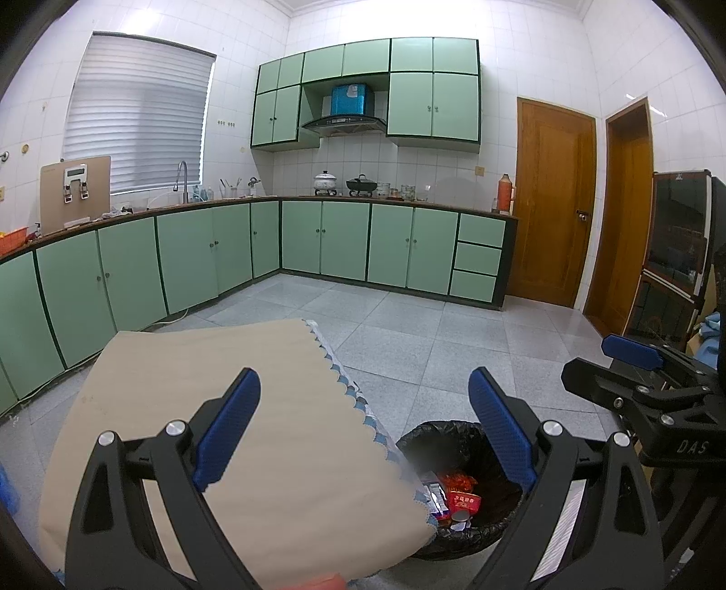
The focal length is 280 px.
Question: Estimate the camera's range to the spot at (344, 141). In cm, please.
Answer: 263.7 cm, roughly.

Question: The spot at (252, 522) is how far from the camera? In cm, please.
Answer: Looks like 20.7 cm.

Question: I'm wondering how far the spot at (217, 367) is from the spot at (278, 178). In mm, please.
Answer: About 3109 mm apart.

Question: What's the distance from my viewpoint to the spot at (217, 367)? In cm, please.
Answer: 46.4 cm or so.

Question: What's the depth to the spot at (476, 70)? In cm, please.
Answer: It's 160.8 cm away.

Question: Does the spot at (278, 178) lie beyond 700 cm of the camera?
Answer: no

